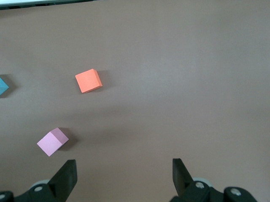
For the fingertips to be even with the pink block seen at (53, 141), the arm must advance 349 mm.
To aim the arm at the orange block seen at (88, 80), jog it 137 mm to the left and 84 mm up.
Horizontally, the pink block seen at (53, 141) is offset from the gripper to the left.
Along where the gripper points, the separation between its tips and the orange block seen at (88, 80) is 371 mm.
